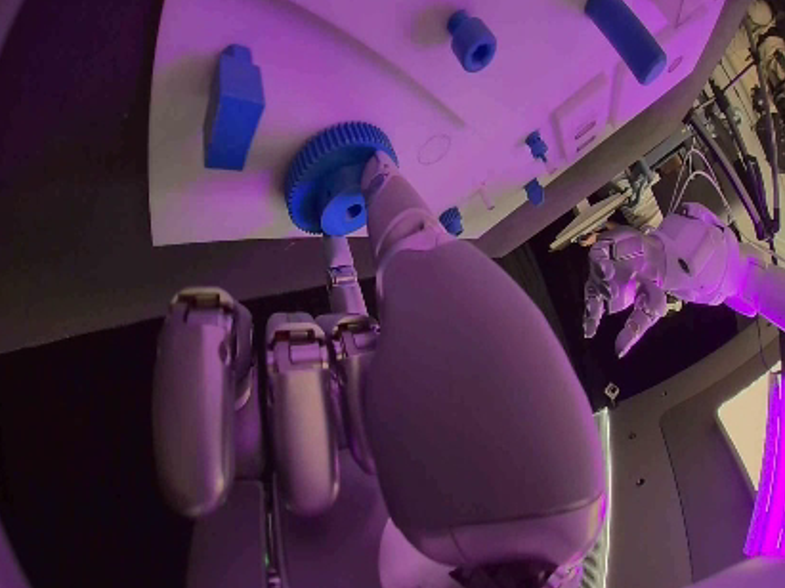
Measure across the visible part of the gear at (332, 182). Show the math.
Actual size ≈ 5.5 cm
Edges: (306, 230), (366, 123)
Size in pixels = √((366 − 306)² + (230 − 123)²) = 123 px
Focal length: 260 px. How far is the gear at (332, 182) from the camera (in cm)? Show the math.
Distance from the camera = focal length × actual size ÷ size in pixels = 260 × 5.5 ÷ 123 = 11.6 cm
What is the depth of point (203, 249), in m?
0.123
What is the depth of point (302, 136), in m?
0.098
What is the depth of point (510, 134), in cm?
16.8
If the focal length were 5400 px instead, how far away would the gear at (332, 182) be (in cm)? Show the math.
Distance from the camera = focal length × actual size ÷ size in pixels = 5400 × 5.5 ÷ 123 = 241.5 cm
